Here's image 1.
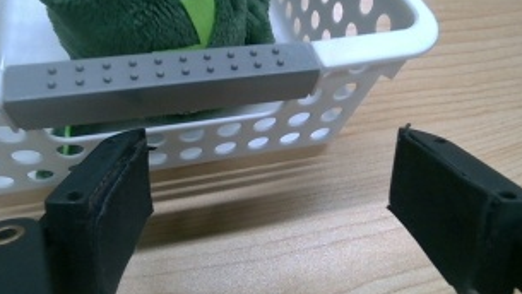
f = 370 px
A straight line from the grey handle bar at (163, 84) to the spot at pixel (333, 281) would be 10 cm long.
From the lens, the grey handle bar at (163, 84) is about 9 cm away.
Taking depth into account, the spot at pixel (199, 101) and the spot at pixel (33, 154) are 7 cm apart.
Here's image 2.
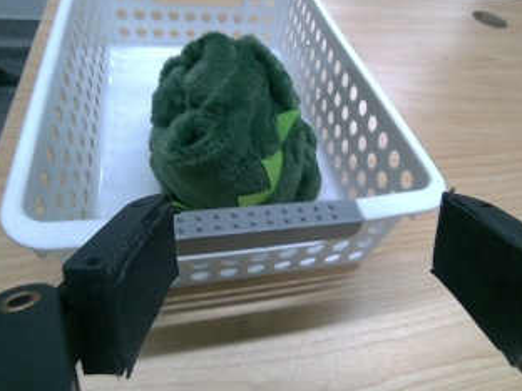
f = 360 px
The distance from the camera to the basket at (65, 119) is 18 cm.
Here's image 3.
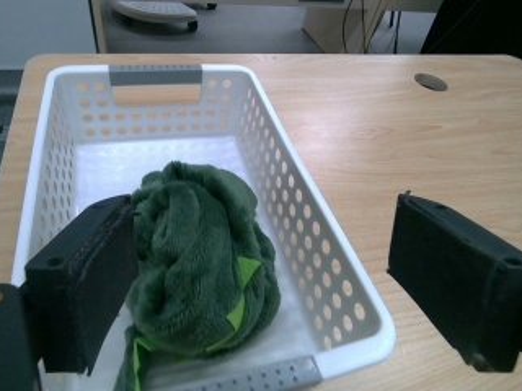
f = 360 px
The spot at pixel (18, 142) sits 31 cm from the camera.
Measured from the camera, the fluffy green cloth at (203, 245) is 16 cm away.
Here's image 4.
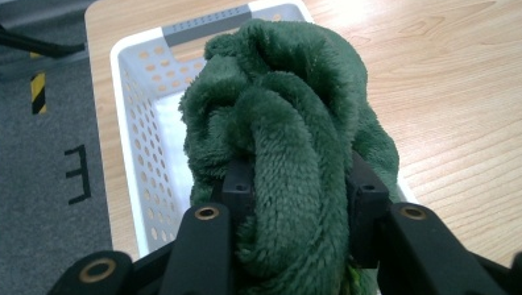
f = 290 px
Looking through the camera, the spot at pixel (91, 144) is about 95 cm away.
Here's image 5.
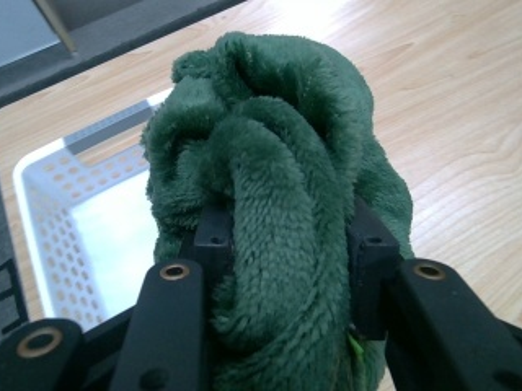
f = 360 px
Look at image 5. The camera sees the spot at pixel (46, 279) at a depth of 24 cm.
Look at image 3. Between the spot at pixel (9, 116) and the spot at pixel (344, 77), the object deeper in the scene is the spot at pixel (9, 116).
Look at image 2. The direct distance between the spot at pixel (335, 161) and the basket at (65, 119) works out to 16 cm.
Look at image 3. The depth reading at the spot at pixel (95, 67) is 28 cm.
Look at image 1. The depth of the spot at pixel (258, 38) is 16 cm.
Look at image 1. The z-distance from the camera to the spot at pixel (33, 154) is 12 cm.
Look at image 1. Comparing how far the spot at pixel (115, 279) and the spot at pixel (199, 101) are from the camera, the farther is the spot at pixel (199, 101).
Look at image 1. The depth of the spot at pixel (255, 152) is 16 cm.
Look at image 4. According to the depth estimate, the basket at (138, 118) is 24 cm from the camera.
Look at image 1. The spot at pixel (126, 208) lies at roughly 8 cm from the camera.
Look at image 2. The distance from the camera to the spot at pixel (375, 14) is 45 cm.
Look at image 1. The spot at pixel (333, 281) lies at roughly 15 cm from the camera.
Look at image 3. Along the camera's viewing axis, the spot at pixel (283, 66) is 50 cm out.
